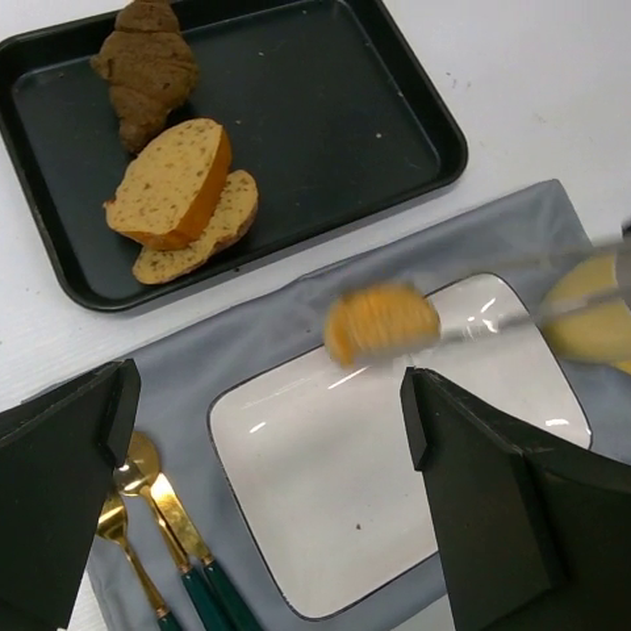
### Lateral shift needed to align the end effector with the yellow mug? Measure in inches.
8.7 in to the right

### Lateral offset, tool tip to the black tray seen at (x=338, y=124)? Measure in inches.
1.8 in to the right

### distance camera the yellow mug
Measure in inches.
roughly 13.1 in

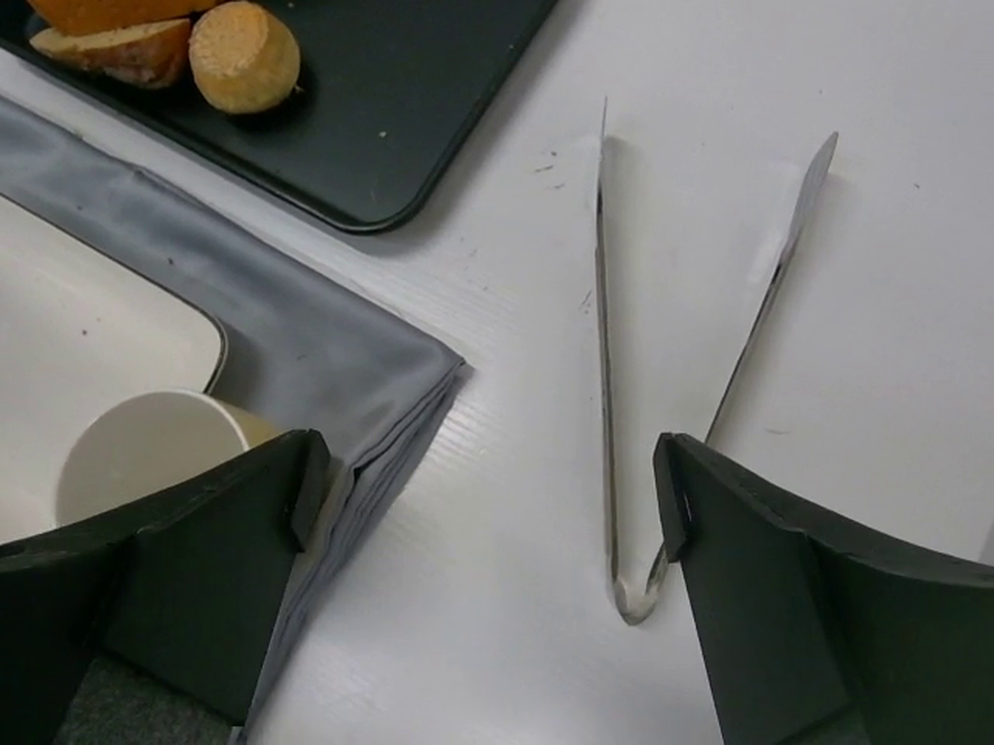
### Lateral shift needed to align the end effector with the white plate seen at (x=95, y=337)? Measure in inches.
9.1 in to the left

### Lateral offset, tool tip to the round bun? Measure in inches.
5.9 in to the left

### distance camera the round bun
Measure in inches.
roughly 13.7 in

